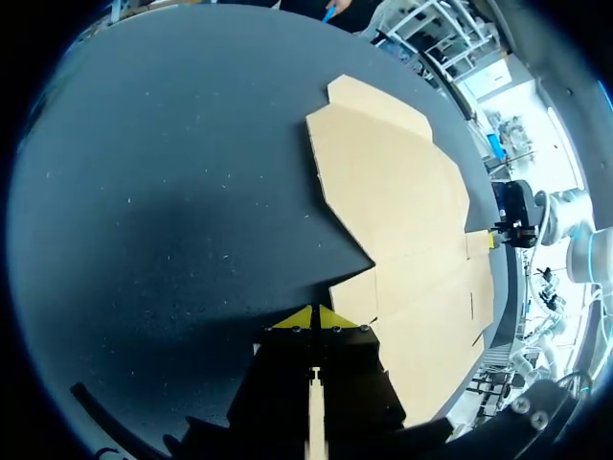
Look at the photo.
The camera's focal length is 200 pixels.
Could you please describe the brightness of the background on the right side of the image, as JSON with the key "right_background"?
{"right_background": "very bright, partly overexposed"}
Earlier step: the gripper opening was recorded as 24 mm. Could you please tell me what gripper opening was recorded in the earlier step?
24 mm
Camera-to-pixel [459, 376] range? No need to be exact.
19 centimeters.
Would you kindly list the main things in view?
A flat piece of cardboard, a dark tabletop, a black gripper with coloured tips, and robotic equipment in the background are in view.
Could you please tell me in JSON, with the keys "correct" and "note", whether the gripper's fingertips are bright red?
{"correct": false, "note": "The gripper's fingertips are yellow, not bright red."}
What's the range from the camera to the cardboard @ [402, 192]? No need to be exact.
17 centimeters.
